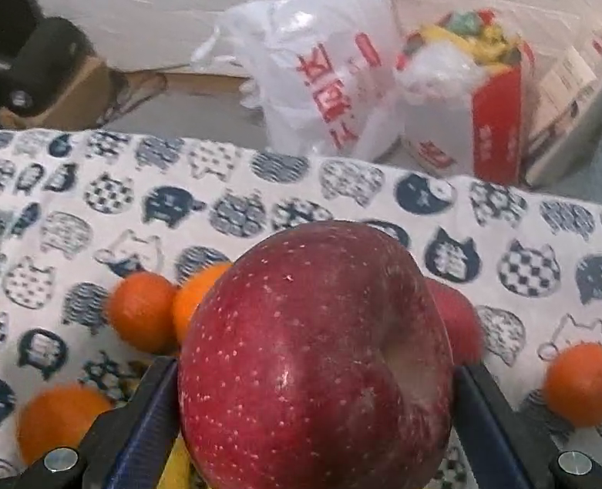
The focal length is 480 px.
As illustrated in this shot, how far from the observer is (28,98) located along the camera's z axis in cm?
82.1

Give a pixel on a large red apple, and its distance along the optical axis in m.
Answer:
[319,373], 0.080 m

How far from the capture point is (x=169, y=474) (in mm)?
221

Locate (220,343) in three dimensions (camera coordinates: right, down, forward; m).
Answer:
(-0.016, 0.019, 0.089)

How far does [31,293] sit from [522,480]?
32.6 cm

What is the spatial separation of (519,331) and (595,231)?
3.41 inches

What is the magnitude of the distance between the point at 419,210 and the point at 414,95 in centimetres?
33.8

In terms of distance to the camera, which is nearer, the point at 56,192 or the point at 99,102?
the point at 56,192

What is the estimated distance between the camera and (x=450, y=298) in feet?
0.750

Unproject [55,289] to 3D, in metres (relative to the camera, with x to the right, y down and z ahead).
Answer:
(-0.173, 0.032, 0.302)

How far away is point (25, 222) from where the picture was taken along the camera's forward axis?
0.330 meters

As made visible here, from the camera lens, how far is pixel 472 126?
586mm

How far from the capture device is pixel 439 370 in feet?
0.316

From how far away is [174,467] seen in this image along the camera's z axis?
0.736 feet

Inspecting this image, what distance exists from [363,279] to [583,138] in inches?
29.12

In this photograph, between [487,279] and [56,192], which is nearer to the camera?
[487,279]

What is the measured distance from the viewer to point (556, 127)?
0.656m

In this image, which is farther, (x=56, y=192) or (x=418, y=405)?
(x=56, y=192)
